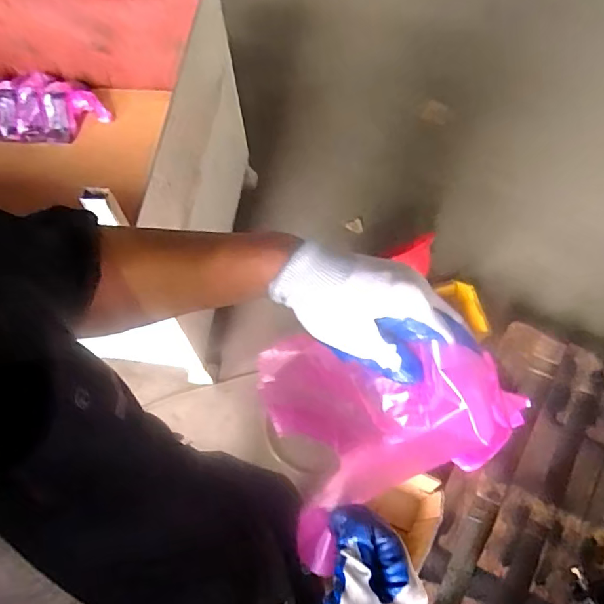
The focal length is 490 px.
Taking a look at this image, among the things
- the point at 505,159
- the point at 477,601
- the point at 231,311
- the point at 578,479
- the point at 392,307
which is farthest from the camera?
the point at 505,159

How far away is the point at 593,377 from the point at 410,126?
1.20 metres

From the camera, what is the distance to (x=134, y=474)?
12.61 inches

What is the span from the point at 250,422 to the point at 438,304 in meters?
1.31

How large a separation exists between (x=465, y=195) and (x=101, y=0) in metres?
1.33

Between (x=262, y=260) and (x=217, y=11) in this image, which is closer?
(x=262, y=260)

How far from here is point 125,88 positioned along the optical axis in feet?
5.59

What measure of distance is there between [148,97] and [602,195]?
158.0 centimetres

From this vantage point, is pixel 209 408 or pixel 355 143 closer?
pixel 209 408

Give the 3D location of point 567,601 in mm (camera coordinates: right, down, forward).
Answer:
(645, 727, 1082)

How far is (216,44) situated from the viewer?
4.357 ft

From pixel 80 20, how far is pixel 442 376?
1606 mm

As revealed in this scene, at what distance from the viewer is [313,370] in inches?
18.57

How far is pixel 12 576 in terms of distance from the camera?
0.592ft

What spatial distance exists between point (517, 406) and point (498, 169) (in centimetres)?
105.6

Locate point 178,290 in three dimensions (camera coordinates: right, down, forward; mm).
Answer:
(-97, -5, 386)

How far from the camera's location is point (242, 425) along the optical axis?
1.58m

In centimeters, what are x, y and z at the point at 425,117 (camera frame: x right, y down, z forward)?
(47.8, -68.8, 209.8)

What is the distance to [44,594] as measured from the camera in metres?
0.19

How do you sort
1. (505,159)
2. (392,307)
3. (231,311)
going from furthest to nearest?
1. (505,159)
2. (231,311)
3. (392,307)

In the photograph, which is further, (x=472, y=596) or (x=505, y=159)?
(x=505, y=159)

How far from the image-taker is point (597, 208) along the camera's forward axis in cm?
180.9

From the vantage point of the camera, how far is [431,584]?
109.9cm
